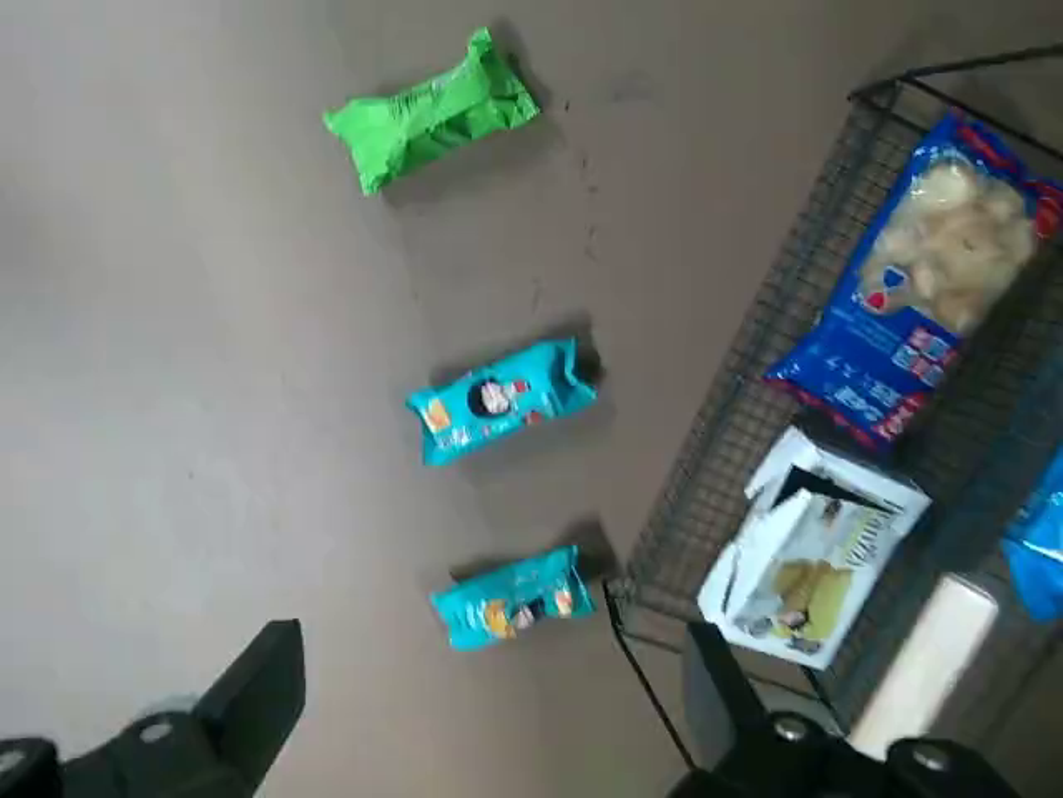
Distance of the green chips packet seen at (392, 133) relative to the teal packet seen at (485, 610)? 33.4 centimetres
